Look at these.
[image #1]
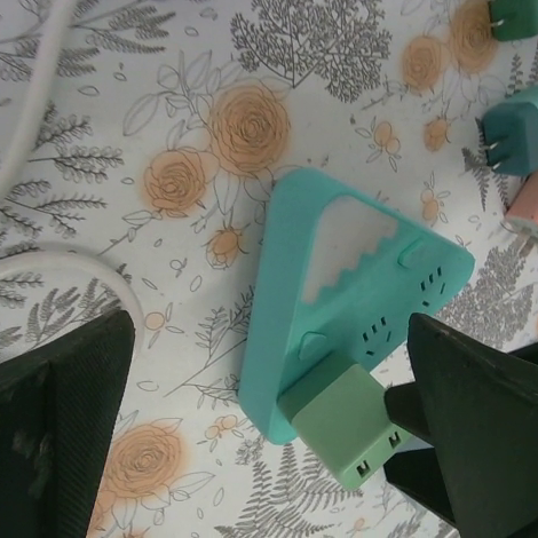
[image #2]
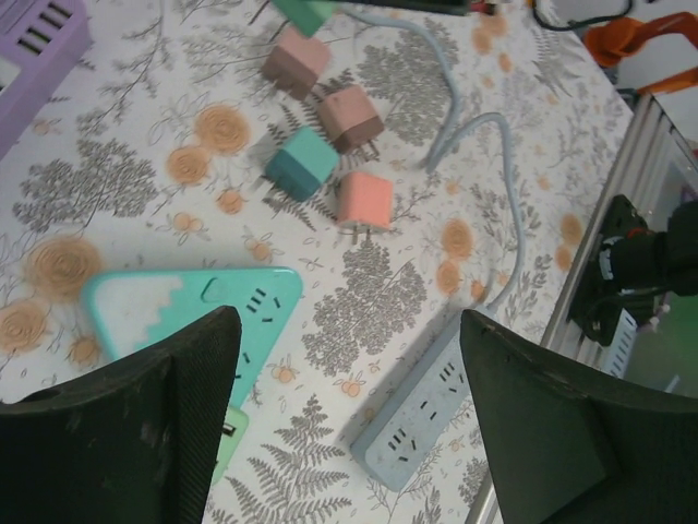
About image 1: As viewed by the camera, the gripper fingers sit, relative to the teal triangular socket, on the left.
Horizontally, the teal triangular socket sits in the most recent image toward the left.
